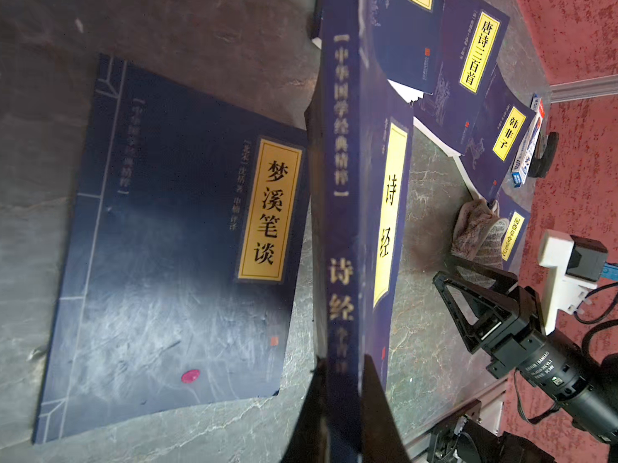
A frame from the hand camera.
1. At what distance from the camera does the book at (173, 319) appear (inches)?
7.1 in
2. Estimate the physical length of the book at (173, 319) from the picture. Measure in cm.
18.9 cm
